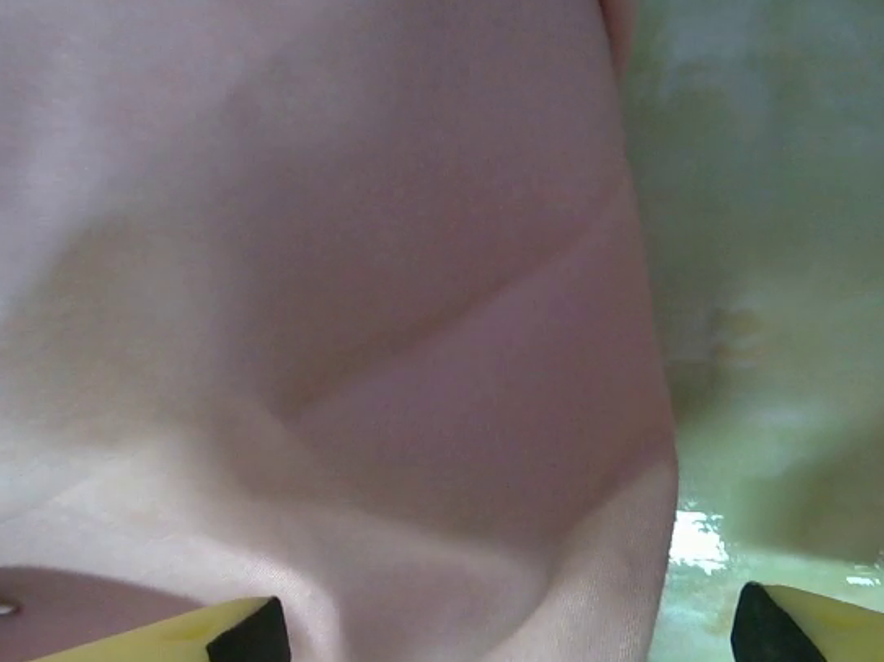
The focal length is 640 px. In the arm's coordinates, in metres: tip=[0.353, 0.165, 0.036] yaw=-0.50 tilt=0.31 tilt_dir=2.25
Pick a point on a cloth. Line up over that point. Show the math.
Cloth: at (415, 175)
Going straight down, the gripper lands at: (542, 550)
Gap right in the image ≈ -0.018 m
Gap up in the image ≈ 0.062 m
Image right, in the arm's axes = (cos(yaw), sin(yaw)) = (cos(-0.50), sin(-0.50)) = (0.878, -0.479)
Image up, in the arm's axes = (-sin(yaw), cos(yaw)) = (0.479, 0.878)
Move = gap right * image right + gap up * image up = -0.018 * (0.878, -0.479) + 0.062 * (0.479, 0.878) = (0.014, 0.063) m
Goal = tip + move = (0.353, 0.165) + (0.014, 0.063) = (0.367, 0.228) m
Distance to move = sqrt(0.014^2 + 0.063^2) = 0.065 m
Lined up to begin with (within 0.02 m)? 0.065 >= 0.02, so no
